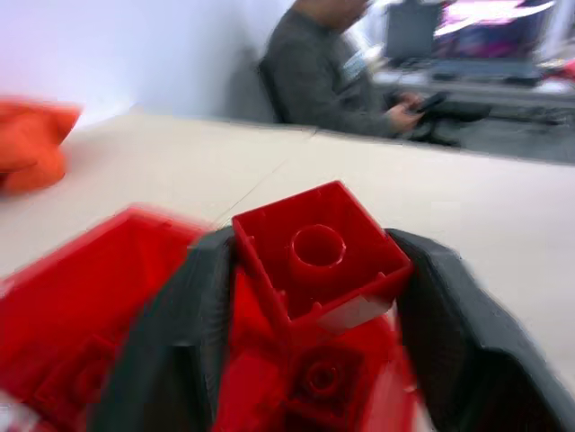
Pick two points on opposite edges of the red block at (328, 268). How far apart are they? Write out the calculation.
Real span ≈ 3.8 cm
Edge pixels: (298, 195), (353, 327)
Apparent span = √((353 - 298)² + (327 - 195)²) = 143 px
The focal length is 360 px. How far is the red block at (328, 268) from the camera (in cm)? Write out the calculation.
Distance = focal length · real span / apparent span = 360 · 3.8 / 143 = 9.6 cm
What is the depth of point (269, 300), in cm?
8.2
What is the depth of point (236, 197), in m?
0.423
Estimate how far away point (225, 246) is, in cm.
8.3
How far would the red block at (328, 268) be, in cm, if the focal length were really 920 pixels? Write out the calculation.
Distance = focal length · real span / apparent span = 920 · 3.8 / 143 = 24.4 cm
